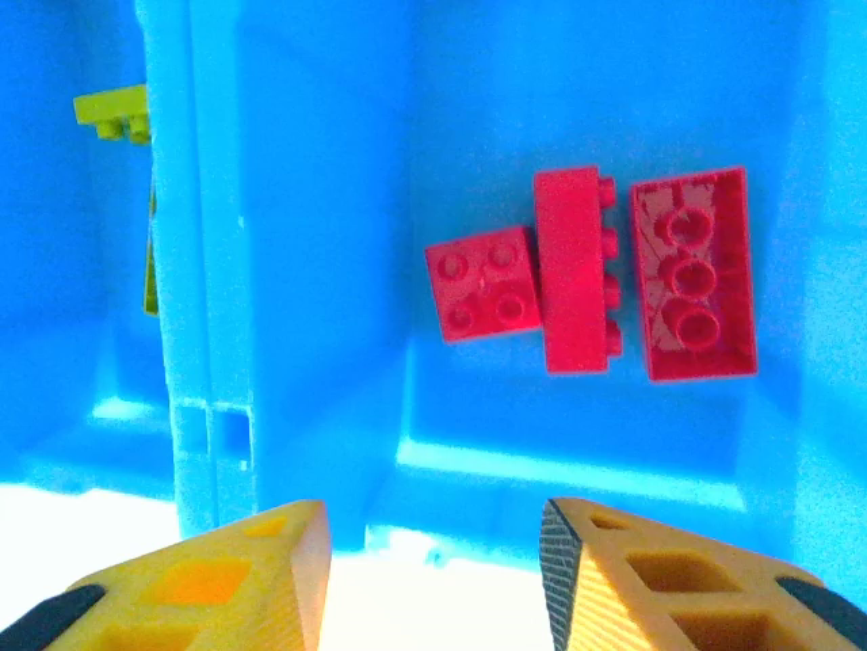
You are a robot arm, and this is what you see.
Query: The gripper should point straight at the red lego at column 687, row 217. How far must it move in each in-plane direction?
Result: 8.0cm to the right, 3.0cm up
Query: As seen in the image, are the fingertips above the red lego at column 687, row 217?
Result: no
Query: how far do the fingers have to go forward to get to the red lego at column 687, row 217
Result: 9.7cm
